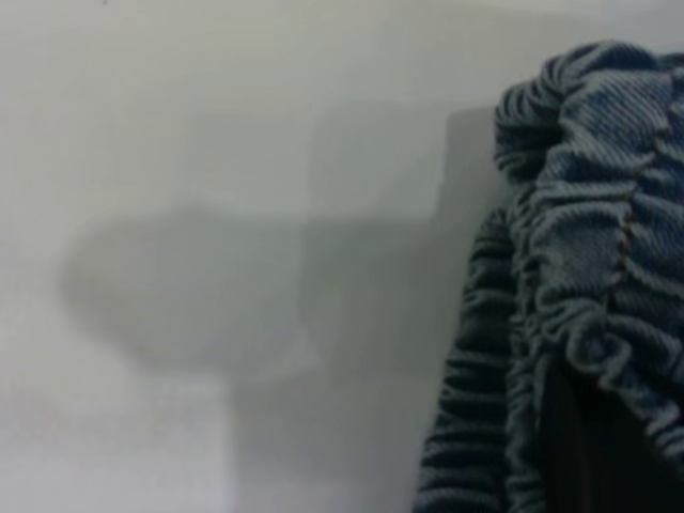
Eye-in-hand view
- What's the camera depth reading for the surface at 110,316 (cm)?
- approximately 16 centimetres
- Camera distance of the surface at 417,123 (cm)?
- approximately 19 centimetres
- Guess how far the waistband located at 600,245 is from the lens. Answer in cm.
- approximately 13 centimetres
